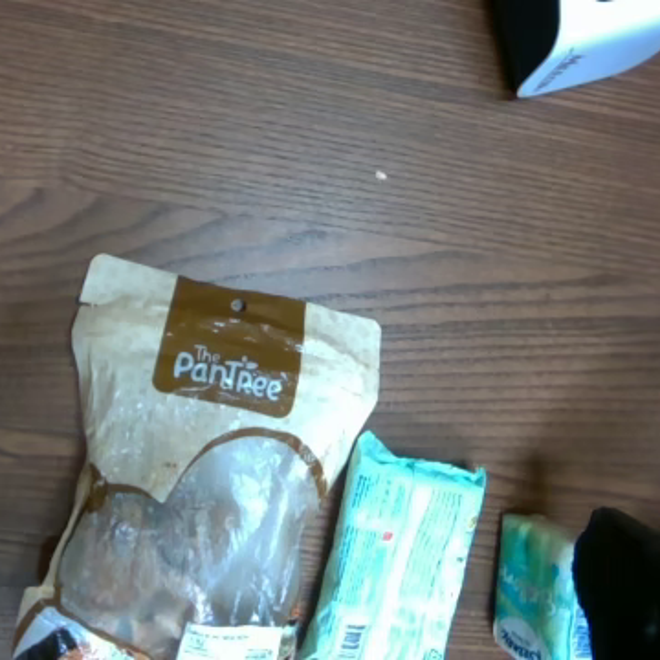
Question: To bring the flat teal packet at (400, 539) into the middle of the view after focusing on the white scanner, should I tell the operator to pan right or left?
Answer: left

Question: Ranking the objects by how close they appear to the image's bottom edge, closest first, does the white scanner rank above the flat teal packet at (400, 539)?
Answer: no

Question: If paper is unrolled rightward across the image from beyond both, which of the white scanner or the flat teal packet at (400, 539) vanishes under it first?
Answer: the flat teal packet

